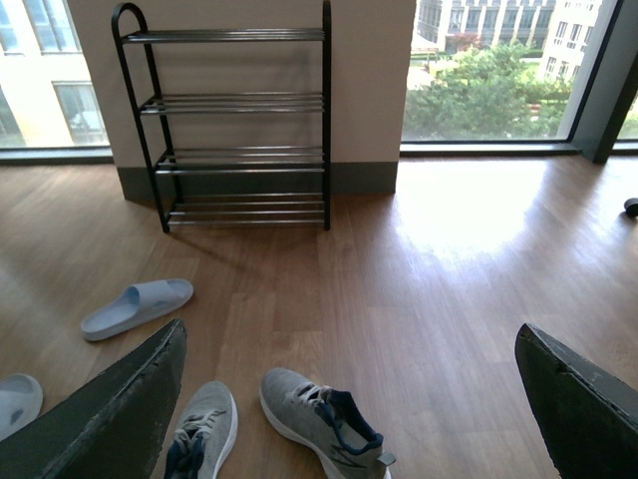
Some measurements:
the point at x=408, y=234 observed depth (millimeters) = 1110
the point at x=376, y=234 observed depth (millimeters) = 1109
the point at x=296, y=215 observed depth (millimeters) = 1182
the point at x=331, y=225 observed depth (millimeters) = 1151
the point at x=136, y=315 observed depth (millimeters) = 797
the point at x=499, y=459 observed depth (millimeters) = 603
